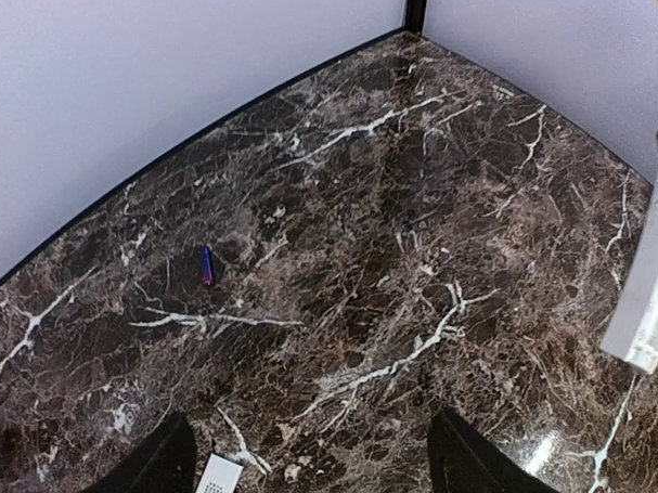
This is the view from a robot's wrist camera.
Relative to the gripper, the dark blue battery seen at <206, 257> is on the left.
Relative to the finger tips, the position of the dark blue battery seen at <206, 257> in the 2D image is higher.
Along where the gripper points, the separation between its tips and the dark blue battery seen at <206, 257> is 0.257 m.
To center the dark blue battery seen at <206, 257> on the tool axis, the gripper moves 0.101 m left and 0.080 m down.
